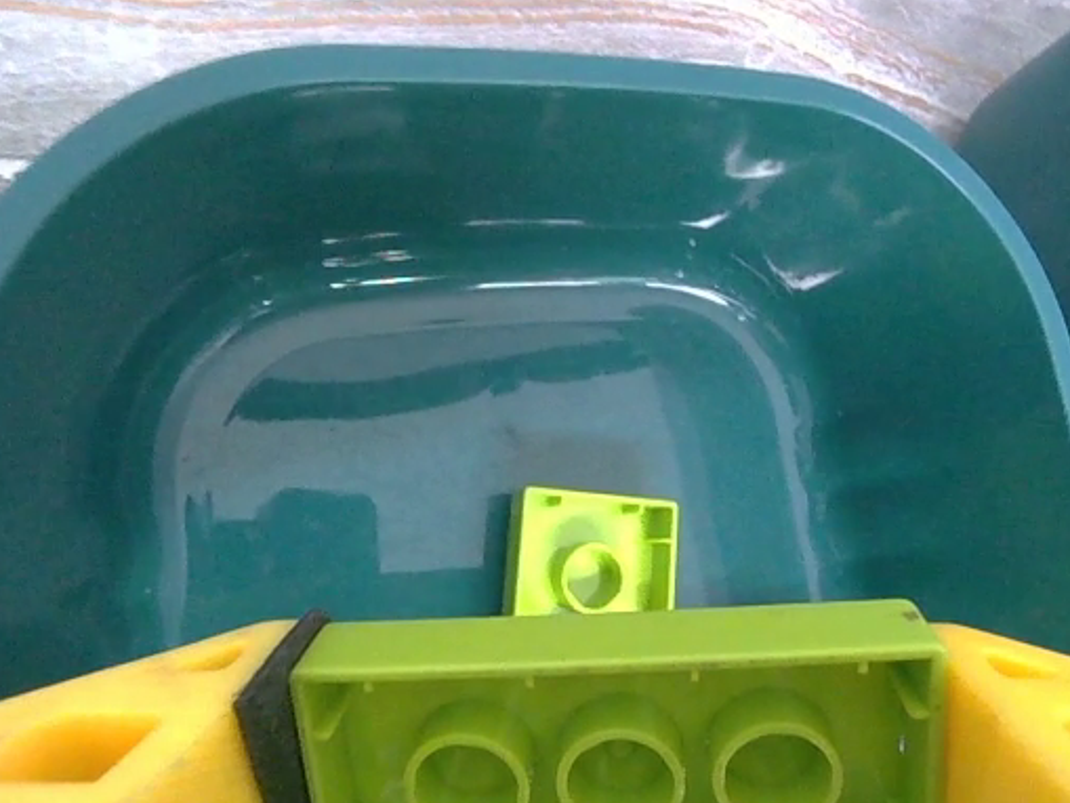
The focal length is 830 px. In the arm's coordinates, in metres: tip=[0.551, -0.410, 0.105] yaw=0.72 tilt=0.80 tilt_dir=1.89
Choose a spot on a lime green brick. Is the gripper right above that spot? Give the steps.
Lime green brick: pixel (612, 749)
Spot straight below the gripper: (612, 670)
Gap right in the picture ~ -0.005 m
Gap up in the picture ~ -0.006 m
Picture right, in the arm's axes = (cos(yaw), sin(yaw)) = (cos(0.72), sin(0.72)) = (0.752, 0.659)
Picture up, in the arm's axes = (-sin(yaw), cos(yaw)) = (-0.659, 0.752)
Move = gap right * picture right + gap up * picture up = -0.005 * (0.752, 0.659) + (-0.006) * (-0.659, 0.752) = (0.000, -0.008) m
New position = tip + move = (0.551, -0.410) + (0.000, -0.008) = (0.551, -0.418) m
Distance to move = sqrt(0.000**2 + (-0.008)**2) = 0.008 m
Lined up (within 0.02 m)? 0.008 < 0.02, so yes
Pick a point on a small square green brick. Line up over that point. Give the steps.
Small square green brick: pixel (591, 556)
Spot straight below the gripper: (612, 670)
Gap right in the picture ~ 0.019 m (as if seen from straight overhead; perspective puts the point's pixel left of the landing spot)
Gap up in the picture ~ 0.015 m
Picture right, in the arm's axes = (cos(yaw), sin(yaw)) = (cos(0.72), sin(0.72)) = (0.752, 0.659)
Picture up, in the arm's axes = (-sin(yaw), cos(yaw)) = (-0.659, 0.752)
Move = gap right * picture right + gap up * picture up = 0.019 * (0.752, 0.659) + 0.015 * (-0.659, 0.752) = (0.004, 0.024) m
New position = tip + move = (0.551, -0.410) + (0.004, 0.024) = (0.555, -0.386) m
Distance to move = sqrt(0.004**2 + 0.024**2) = 0.024 m
Lined up before moving (within 0.02 m)? 0.024 >= 0.02, so no
